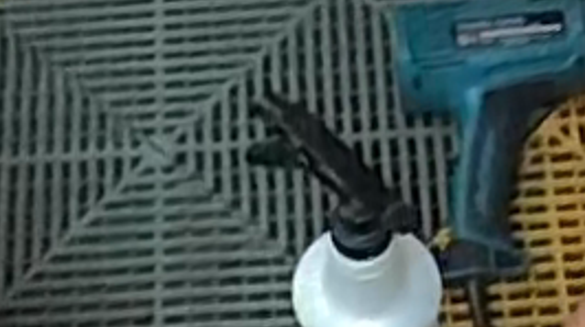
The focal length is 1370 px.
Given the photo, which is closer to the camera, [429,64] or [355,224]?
[355,224]

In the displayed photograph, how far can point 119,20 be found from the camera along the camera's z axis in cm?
107.3

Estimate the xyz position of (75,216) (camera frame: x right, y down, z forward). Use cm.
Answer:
(-15.6, 3.8, 99.4)

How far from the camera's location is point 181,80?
3.426 feet

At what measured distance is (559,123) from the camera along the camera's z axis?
0.989 meters

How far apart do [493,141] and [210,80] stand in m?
0.225

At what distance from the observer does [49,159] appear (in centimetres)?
101.4

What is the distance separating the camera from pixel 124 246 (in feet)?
3.233

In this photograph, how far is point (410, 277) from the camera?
76.0 centimetres

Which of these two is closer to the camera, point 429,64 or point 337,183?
point 337,183

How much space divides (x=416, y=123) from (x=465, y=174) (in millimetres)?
87

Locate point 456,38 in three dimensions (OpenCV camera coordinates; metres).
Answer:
(0.114, -0.087, 0.956)

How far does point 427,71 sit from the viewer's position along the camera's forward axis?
3.140 ft

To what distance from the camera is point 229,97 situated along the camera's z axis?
1031 millimetres

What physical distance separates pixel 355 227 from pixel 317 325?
101mm

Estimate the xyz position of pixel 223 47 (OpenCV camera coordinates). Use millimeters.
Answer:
(-52, -88, 1053)

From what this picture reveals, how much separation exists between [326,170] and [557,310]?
32.7 cm

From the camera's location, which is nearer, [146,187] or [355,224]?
[355,224]

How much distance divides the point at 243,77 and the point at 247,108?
0.027m

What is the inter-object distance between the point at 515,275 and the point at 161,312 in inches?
9.83

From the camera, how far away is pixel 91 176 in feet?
3.305
